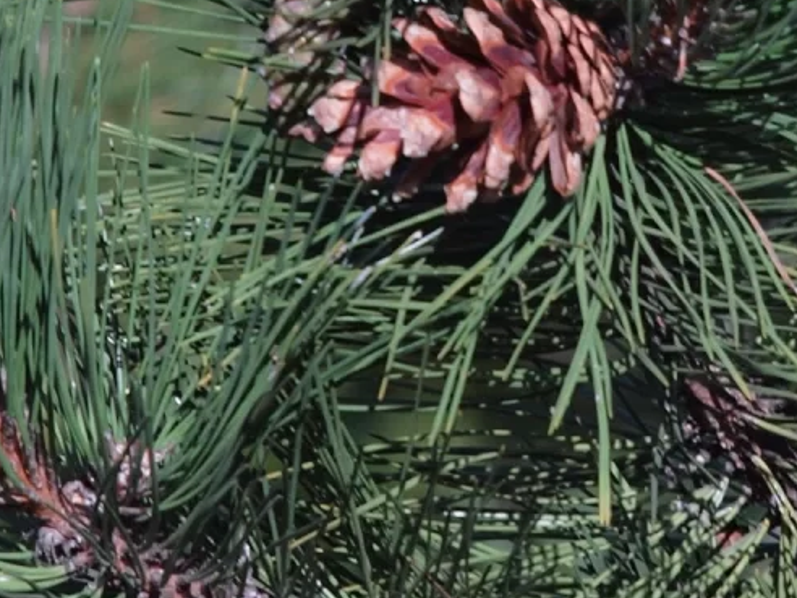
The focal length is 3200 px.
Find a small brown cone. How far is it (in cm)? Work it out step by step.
Pixel: (478, 98)
Opposite edges: (292, 133), (617, 64)
Apparent size = sqrt((617 - 292)^2 + (133 - 64)^2) = 332 px
True size ≈ 6.0 cm
Distance from the camera = focal length * true size / apparent size = 3200 * 6.0 / 332 = 57.8 cm
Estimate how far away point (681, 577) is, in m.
0.613
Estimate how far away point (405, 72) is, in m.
0.575
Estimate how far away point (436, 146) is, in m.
0.577
